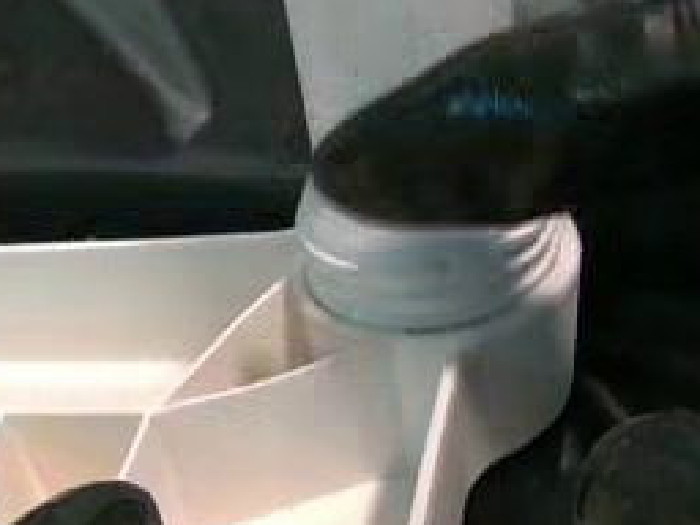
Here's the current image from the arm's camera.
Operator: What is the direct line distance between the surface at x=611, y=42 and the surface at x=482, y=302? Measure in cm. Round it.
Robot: 5
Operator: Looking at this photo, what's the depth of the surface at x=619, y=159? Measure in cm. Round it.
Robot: 15
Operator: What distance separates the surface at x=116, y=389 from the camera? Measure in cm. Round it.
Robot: 24
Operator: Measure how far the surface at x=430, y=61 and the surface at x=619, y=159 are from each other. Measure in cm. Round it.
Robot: 3
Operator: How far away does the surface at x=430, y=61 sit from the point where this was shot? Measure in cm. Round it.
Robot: 16
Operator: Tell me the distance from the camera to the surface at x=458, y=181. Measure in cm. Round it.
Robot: 16
